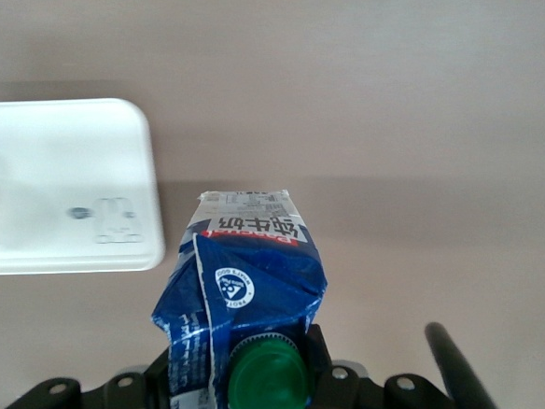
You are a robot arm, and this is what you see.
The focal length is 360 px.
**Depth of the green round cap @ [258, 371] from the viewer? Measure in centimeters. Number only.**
12.6

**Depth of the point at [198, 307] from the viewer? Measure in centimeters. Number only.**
13.0

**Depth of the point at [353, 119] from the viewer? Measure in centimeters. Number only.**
42.9

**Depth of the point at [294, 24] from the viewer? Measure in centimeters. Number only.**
39.6

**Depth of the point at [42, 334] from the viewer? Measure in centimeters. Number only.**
52.6

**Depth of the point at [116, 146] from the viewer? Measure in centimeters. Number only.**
43.2

